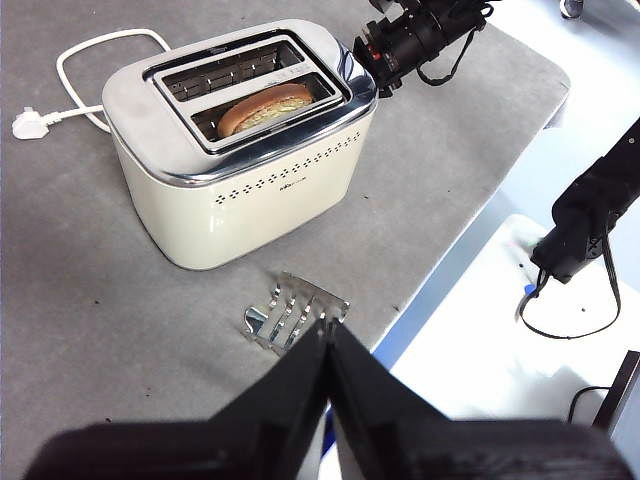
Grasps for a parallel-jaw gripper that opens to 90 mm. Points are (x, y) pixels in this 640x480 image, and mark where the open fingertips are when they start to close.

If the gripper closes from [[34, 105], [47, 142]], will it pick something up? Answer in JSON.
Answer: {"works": true}

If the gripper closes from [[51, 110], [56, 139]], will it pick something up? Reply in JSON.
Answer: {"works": true}

